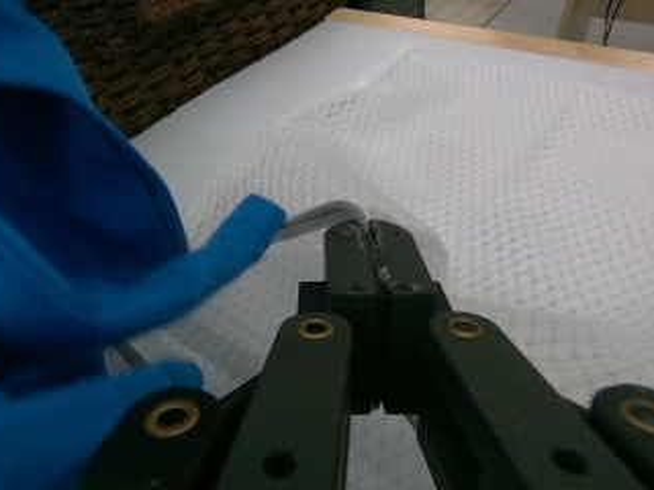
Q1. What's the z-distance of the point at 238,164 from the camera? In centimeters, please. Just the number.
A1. 26

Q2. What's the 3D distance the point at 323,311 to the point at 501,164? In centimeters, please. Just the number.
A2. 19

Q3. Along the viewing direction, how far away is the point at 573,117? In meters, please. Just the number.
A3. 0.27

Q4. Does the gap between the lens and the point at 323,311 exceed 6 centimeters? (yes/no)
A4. yes

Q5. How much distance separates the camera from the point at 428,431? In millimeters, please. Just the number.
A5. 77

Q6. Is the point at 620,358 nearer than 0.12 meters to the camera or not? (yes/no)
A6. no

